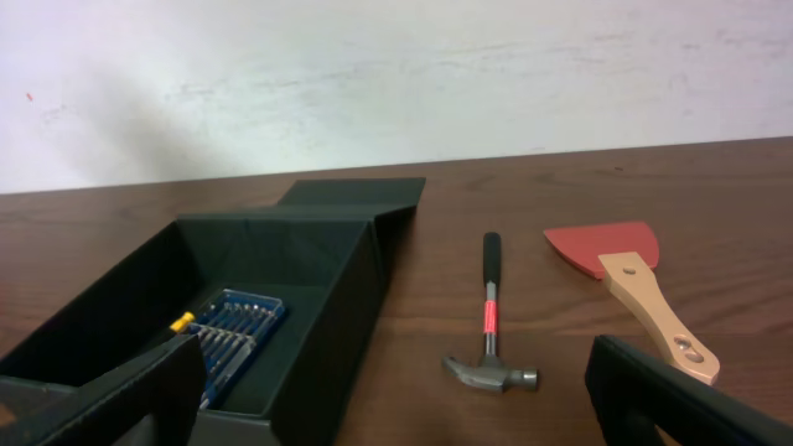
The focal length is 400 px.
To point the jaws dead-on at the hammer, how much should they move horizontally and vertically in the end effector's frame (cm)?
6.5 centimetres right / 13.5 centimetres down
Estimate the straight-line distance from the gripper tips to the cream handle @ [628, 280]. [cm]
29.4 centimetres
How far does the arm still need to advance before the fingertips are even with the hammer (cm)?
12.9 centimetres
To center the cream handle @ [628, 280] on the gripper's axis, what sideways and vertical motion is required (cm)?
18.8 centimetres right / 10.5 centimetres down
